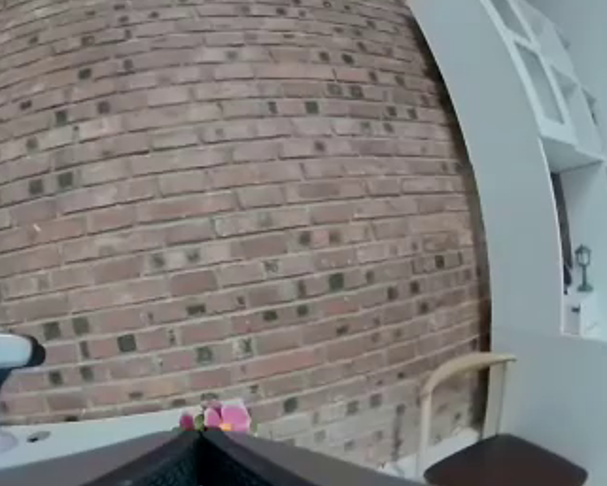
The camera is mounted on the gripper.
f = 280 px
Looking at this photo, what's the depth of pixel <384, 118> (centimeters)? 90.1 centimeters
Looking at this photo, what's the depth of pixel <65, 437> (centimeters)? 36.9 centimeters
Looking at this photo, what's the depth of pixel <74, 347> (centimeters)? 47.7 centimeters
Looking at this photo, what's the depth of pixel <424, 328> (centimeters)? 86.9 centimeters
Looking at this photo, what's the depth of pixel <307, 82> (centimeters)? 80.7 centimeters
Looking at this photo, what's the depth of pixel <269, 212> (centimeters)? 70.7 centimeters
